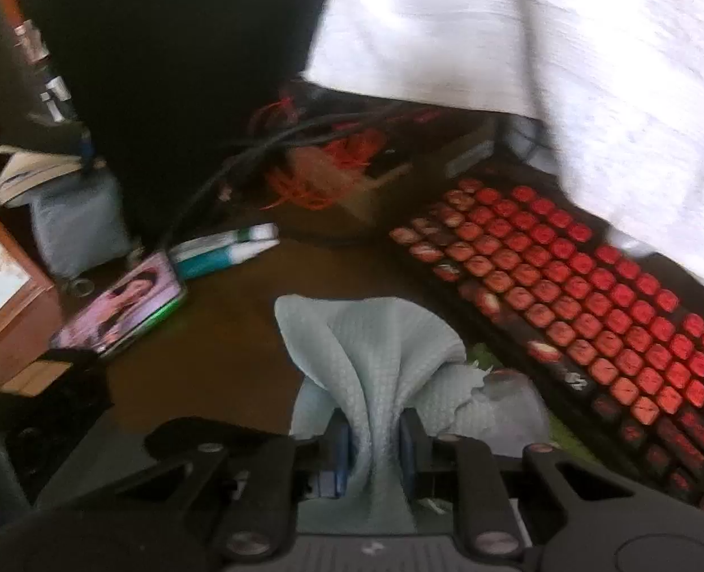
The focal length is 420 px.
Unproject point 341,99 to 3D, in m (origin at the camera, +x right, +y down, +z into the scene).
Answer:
(-0.009, -0.144, 0.302)

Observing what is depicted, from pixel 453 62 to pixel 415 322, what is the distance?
0.781 ft

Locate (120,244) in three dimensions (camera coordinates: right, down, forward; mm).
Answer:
(-229, -44, 370)

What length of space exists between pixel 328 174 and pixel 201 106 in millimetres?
125

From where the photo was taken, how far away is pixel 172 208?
0.362m

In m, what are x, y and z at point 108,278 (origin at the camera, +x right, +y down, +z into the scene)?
(-0.243, -0.012, 0.370)

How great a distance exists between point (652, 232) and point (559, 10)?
0.513ft

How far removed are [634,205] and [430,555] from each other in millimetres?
264

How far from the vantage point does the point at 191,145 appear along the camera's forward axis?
1.092ft

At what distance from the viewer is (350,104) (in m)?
0.298

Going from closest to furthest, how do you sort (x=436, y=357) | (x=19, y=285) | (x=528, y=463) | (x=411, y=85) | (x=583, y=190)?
(x=528, y=463)
(x=436, y=357)
(x=583, y=190)
(x=411, y=85)
(x=19, y=285)

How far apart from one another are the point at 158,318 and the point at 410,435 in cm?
28.5

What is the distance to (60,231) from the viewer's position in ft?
1.031

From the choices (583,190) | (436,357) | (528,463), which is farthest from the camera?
(583,190)

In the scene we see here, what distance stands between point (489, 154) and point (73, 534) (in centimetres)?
42.0

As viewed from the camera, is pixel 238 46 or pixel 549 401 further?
pixel 238 46

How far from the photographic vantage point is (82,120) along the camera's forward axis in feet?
0.898

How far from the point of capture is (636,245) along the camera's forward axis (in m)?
0.264

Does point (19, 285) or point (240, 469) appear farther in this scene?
point (19, 285)

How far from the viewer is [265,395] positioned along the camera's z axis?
0.281 metres

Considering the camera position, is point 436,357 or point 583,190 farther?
point 583,190

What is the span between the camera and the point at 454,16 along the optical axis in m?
0.262

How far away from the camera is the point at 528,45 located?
0.247 m
